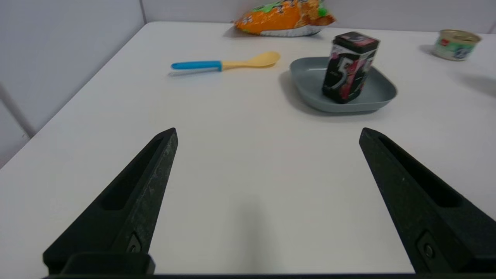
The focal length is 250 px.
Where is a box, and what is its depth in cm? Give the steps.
Location: (349, 66)
Edges: (329, 60), (367, 74)
Span in pixels = sqrt((367 - 329)^2 + (74 - 60)^2) = 40 px
Real span ≈ 5.1 cm
Depth = focal length * real span / span in pixels = 250 * 5.1 / 40 = 31.9 cm
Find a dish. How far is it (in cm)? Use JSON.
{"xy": [310, 74], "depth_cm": 39.2}
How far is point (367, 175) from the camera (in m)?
0.246
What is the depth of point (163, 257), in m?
0.182
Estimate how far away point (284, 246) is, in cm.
19.1
